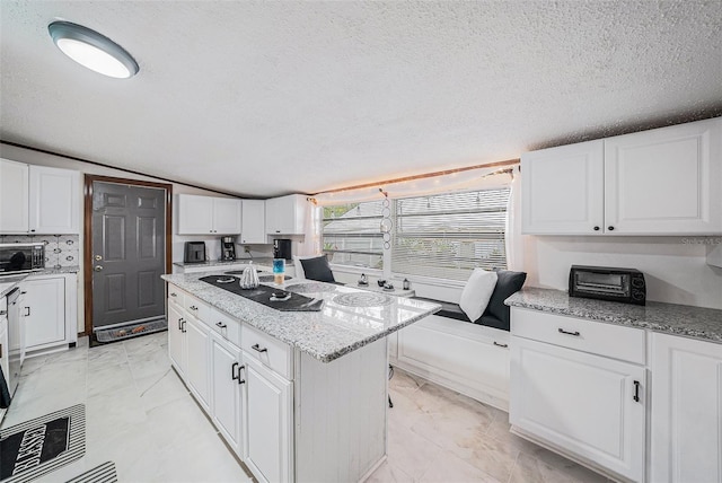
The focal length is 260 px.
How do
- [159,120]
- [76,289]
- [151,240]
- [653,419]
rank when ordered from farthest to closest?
1. [151,240]
2. [76,289]
3. [159,120]
4. [653,419]

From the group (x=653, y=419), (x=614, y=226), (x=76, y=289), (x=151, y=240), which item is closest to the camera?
(x=653, y=419)

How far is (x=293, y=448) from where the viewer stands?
116 cm

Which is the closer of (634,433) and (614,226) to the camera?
(634,433)

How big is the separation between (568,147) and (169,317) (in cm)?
371

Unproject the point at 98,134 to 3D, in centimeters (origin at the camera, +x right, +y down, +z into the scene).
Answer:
(-255, -104, 255)

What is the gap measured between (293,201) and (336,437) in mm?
3567

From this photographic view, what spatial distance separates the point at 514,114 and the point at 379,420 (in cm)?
207

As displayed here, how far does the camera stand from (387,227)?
11.5 feet

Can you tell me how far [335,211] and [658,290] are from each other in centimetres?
364

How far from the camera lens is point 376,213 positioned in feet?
12.2

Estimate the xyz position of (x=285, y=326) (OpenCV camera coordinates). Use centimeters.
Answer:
(-36, 41, 125)

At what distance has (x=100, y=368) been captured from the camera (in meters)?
2.67

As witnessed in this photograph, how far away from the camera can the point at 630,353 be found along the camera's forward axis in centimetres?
142

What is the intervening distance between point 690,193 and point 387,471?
2376 millimetres

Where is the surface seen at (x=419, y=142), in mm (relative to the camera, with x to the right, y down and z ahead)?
(489, -830, 2211)

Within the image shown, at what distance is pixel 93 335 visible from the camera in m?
3.37

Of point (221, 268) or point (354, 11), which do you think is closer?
point (354, 11)

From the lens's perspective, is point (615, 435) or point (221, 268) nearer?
point (615, 435)

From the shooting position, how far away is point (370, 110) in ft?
5.73

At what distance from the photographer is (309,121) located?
196 centimetres

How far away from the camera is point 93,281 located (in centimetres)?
351

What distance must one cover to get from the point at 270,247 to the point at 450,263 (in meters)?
3.64
